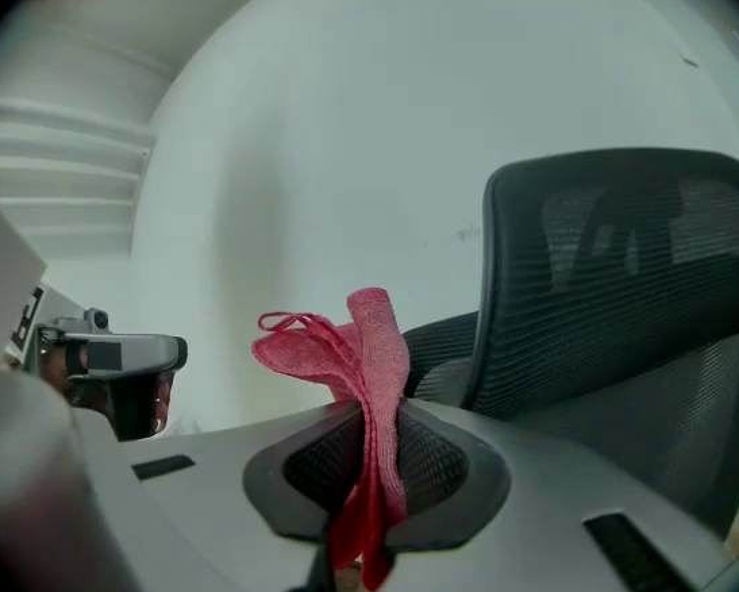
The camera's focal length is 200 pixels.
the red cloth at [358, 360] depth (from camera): 100 mm
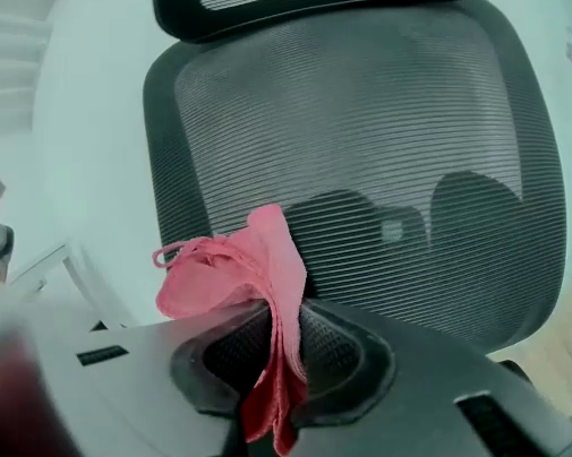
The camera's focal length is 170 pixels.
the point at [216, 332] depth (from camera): 65 mm
